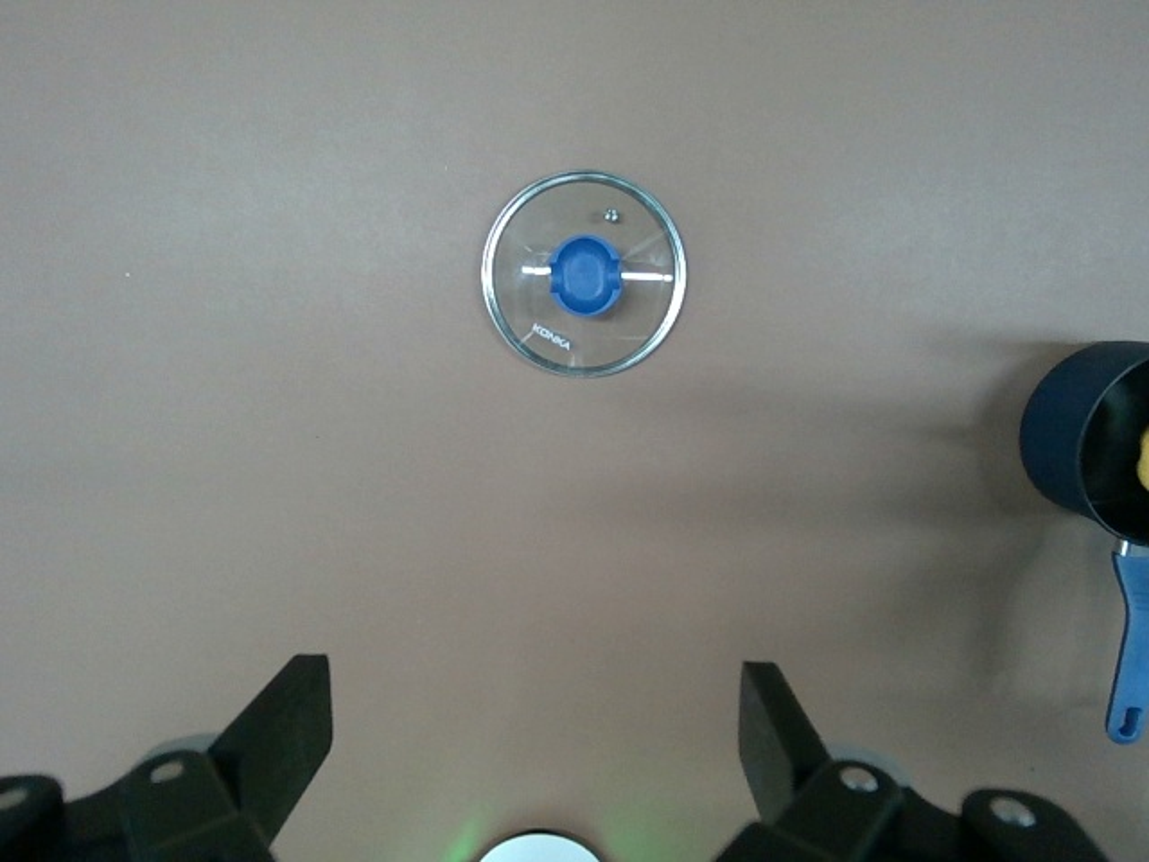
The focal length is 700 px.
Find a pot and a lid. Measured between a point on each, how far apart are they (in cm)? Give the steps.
Pot: at (1078, 446), depth ~ 55.4 cm
Lid: at (582, 275), depth ~ 54.6 cm
Difference across the image ~ 42.0 cm
Depth difference = 55.4 - 54.6 = 0.8 cm
Distance = sqrt(difference across the image**2 + depth difference**2) = sqrt(42.0**2 + 0.8**2) = 42.0 cm
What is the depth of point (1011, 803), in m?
0.097
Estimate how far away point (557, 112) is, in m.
0.572
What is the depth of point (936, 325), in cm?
61.2
